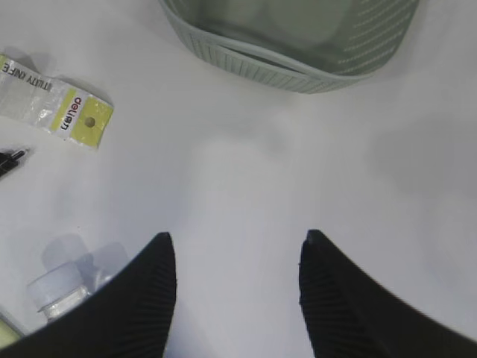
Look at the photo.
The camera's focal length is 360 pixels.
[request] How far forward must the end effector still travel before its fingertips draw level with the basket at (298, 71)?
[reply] 4.1 in
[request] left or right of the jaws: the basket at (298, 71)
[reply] right
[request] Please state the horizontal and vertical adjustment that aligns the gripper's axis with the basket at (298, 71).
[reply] 1.4 in to the right, 1.4 in up
